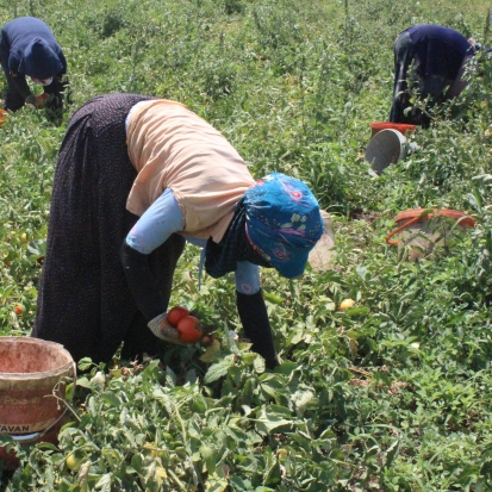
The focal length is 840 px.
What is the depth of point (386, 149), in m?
5.688
